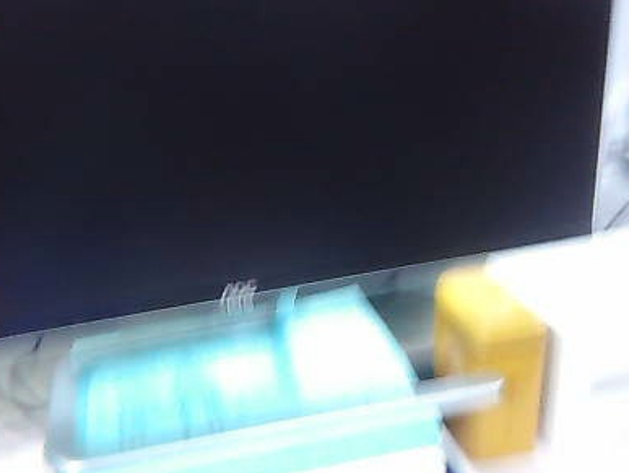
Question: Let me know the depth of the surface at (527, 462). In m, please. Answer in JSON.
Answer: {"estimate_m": 0.602}

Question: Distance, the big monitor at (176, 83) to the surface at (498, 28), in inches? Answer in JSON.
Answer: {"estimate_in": 7.9}

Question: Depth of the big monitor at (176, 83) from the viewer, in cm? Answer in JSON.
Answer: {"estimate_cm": 42.4}

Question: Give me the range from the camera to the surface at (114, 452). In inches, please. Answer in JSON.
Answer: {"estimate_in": 18.9}

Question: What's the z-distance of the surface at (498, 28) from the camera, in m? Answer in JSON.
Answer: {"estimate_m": 0.471}

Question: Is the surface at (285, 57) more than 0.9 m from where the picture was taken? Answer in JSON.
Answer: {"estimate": false}

